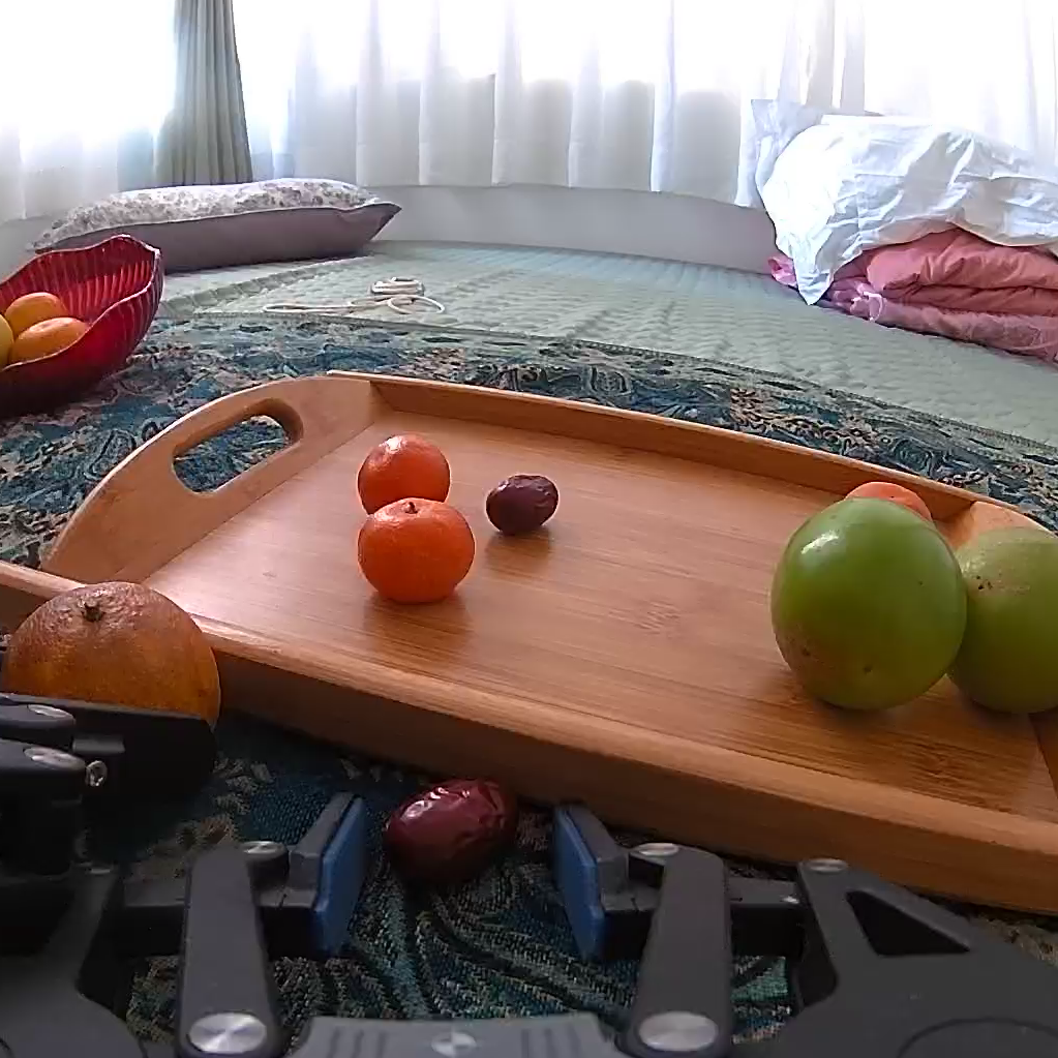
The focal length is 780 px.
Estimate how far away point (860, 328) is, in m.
0.975
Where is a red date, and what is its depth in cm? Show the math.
Pixel: (453, 827)
Edges: (399, 869), (504, 788)
Apparent span = √((504 - 399)² + (869 - 788)²) = 133 px
True span ≈ 2.9 cm
Depth = focal length · true span / apparent span = 780 · 2.9 / 133 = 17.0 cm
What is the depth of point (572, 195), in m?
1.489
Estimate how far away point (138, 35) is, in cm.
127.8
